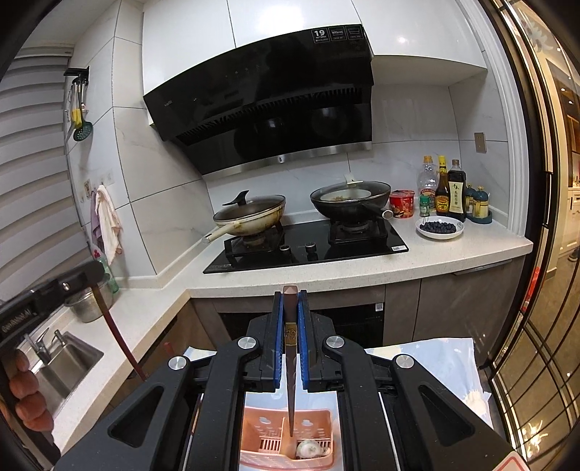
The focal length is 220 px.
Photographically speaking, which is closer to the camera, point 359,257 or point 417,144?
point 359,257

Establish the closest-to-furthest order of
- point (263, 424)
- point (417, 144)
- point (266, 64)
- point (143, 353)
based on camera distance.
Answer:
1. point (263, 424)
2. point (143, 353)
3. point (266, 64)
4. point (417, 144)

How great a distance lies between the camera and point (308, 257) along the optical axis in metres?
0.77

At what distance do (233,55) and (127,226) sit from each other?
2.440 feet

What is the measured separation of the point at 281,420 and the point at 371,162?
1.09 m

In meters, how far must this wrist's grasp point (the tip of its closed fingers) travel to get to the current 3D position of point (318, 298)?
0.57

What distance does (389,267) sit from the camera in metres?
0.61

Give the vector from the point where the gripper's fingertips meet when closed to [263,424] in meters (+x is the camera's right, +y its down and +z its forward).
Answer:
(-0.041, 0.221, 0.114)

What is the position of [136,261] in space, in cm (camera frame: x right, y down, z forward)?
(-63.0, 7.0, 75.6)

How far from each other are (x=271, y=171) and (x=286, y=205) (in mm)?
194

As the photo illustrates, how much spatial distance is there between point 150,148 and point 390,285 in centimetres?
104.8

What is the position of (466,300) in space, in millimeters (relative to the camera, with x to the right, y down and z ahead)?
(623, 203, 603)

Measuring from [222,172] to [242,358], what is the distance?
116.4 centimetres

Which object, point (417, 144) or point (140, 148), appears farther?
point (417, 144)

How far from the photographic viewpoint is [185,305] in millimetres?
729

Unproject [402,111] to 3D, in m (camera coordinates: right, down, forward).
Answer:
(0.558, -0.662, 0.885)

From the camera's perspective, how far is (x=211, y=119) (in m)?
0.75

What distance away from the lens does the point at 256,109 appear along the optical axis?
76.1 cm

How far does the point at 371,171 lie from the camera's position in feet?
3.39

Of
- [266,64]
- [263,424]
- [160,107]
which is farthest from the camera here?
[160,107]

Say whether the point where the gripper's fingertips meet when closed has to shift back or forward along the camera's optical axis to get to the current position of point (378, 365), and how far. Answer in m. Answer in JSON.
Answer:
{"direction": "back", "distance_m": 0.055}

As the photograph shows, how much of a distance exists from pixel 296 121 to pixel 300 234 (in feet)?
1.65

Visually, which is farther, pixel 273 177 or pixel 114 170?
pixel 273 177

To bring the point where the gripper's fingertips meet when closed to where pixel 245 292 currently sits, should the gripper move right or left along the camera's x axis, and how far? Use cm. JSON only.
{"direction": "left", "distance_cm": 14.6}

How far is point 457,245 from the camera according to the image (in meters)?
0.61

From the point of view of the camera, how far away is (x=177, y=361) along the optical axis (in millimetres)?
63

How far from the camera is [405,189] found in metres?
1.04
